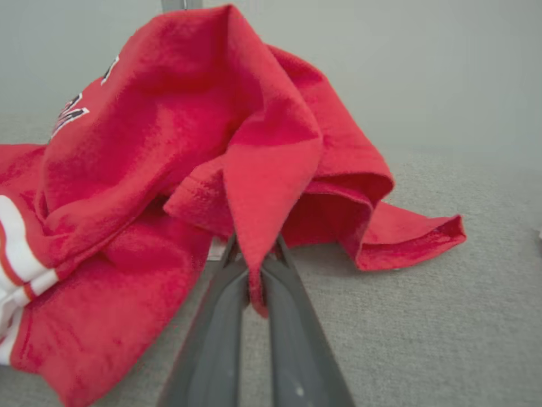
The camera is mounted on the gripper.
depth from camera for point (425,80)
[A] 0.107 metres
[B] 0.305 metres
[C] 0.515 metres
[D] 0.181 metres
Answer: C
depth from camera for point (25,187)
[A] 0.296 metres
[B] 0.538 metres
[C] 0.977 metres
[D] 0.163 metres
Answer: D
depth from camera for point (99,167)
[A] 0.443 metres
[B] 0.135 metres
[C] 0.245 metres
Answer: B
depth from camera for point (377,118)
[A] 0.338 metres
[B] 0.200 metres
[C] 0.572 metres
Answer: C
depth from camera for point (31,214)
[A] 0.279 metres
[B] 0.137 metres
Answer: B
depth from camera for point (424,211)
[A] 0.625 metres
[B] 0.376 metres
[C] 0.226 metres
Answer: C
